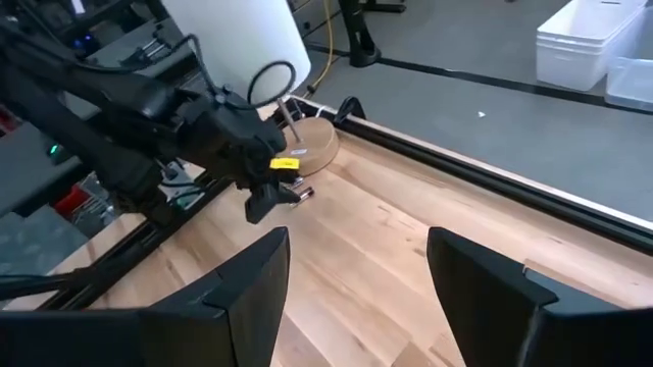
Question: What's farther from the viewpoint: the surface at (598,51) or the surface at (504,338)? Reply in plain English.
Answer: That would be the surface at (598,51).

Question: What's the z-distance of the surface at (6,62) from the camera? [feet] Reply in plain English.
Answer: Depth: 1.3 feet.

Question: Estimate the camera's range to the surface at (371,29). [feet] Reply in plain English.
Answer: 9.9 feet, roughly.

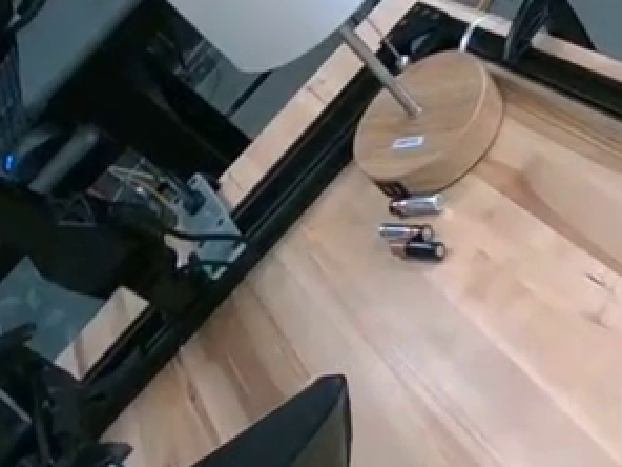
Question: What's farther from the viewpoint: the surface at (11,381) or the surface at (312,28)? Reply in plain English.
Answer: That would be the surface at (312,28).

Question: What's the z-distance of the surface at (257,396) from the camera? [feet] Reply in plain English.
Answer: Depth: 1.9 feet.

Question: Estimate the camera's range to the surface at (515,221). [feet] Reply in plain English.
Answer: 1.6 feet, roughly.

